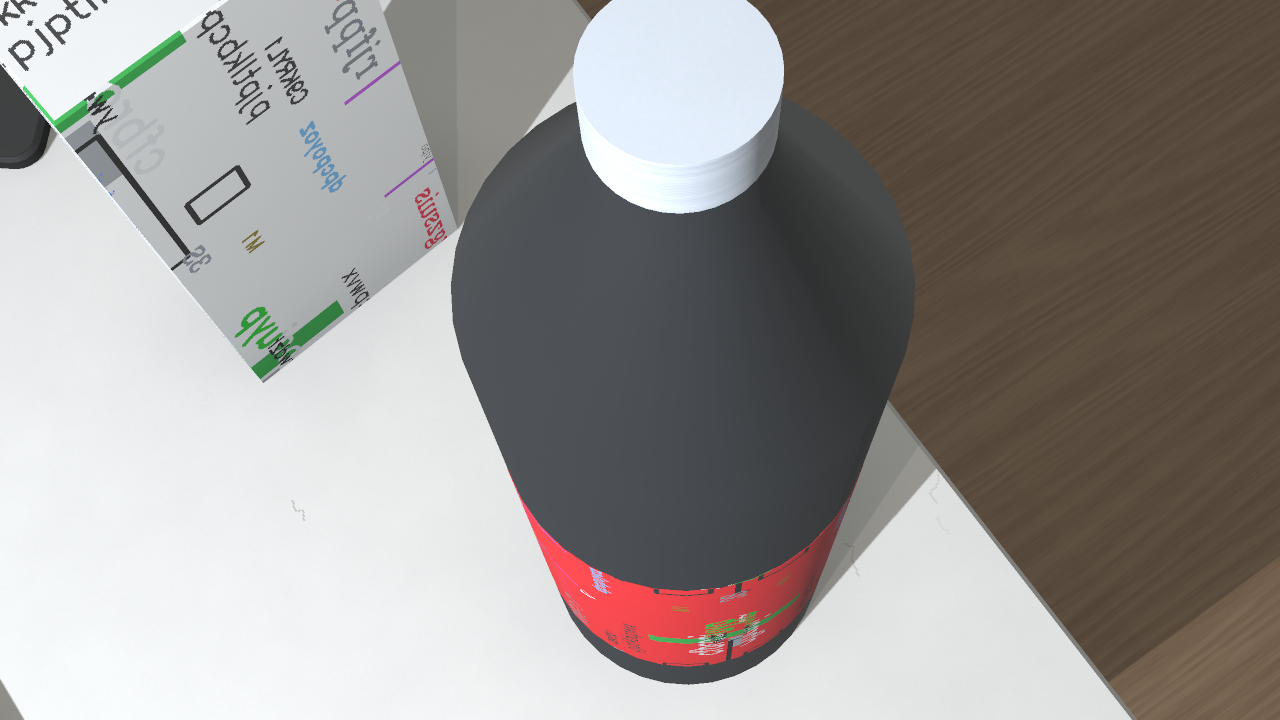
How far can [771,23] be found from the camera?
1383 millimetres

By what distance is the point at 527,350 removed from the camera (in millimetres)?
270

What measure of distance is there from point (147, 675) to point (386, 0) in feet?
0.855

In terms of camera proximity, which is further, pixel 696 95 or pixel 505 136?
pixel 505 136

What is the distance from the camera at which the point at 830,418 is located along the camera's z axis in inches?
10.87

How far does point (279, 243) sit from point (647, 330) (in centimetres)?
25.0

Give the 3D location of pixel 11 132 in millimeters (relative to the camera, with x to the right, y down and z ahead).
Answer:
(-229, -83, 564)

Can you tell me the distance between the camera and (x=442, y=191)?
0.524 metres

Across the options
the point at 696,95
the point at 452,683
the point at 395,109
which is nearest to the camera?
the point at 696,95

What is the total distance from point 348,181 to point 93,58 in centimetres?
11.7

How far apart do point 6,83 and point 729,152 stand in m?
0.438

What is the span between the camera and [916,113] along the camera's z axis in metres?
1.349

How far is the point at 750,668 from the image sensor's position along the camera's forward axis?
49.9 centimetres

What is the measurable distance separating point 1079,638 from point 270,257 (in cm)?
88.2

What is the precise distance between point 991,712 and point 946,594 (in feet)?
0.130

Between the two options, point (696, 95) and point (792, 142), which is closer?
point (696, 95)

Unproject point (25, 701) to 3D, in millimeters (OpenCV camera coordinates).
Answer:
(-199, 111, 504)

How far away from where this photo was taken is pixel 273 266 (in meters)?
0.481

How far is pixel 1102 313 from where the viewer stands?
1282 mm

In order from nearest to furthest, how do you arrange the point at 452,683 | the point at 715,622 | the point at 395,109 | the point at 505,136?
the point at 715,622, the point at 395,109, the point at 452,683, the point at 505,136

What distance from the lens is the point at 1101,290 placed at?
128.8cm

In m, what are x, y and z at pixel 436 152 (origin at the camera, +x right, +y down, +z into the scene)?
(-0.074, -0.076, 0.565)
